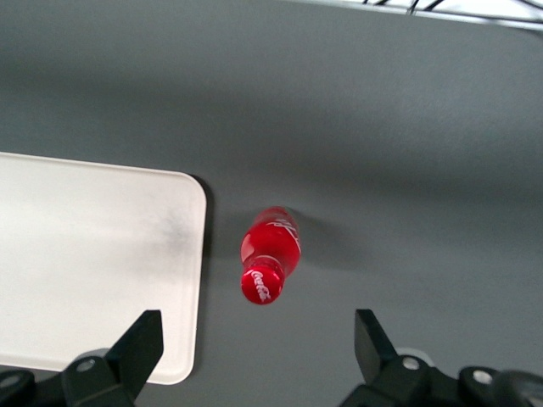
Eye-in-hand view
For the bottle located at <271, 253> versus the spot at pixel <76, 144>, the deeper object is the spot at pixel <76, 144>.
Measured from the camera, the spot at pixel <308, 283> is 0.394 m away.
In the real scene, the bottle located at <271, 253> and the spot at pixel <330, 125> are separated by 0.195 m, point to point.
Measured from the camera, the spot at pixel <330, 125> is 0.370 m away.
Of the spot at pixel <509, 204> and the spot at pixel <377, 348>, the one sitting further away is the spot at pixel <509, 204>.
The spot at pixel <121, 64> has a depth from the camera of 0.368 m.
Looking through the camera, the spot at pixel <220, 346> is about 0.408 m away.
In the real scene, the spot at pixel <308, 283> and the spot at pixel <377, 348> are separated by 0.292 m, point to point.
